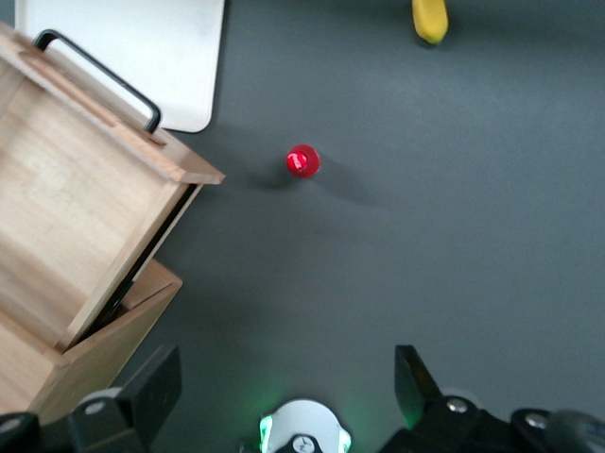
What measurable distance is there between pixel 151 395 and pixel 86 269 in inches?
15.91

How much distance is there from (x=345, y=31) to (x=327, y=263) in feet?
1.381

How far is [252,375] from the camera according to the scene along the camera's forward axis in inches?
29.37

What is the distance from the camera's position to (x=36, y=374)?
0.391m

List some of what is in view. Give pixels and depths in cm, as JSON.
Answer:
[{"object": "drawer", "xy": [67, 189], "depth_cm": 43.6}]

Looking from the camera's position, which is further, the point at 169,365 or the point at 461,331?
the point at 461,331

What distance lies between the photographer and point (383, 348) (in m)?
0.717

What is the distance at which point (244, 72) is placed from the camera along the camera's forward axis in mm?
659

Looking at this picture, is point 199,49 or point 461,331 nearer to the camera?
point 199,49

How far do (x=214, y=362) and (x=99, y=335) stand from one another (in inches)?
12.85

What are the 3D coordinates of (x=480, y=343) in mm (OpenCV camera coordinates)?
(337, 228, 702)

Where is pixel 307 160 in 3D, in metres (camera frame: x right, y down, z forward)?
(0.001, -0.090, 0.495)

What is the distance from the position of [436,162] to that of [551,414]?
0.618m

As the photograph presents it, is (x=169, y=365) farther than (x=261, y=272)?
No

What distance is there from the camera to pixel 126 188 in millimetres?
426

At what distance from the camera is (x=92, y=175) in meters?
0.429

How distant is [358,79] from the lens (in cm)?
64.7

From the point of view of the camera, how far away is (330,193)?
26.79 inches
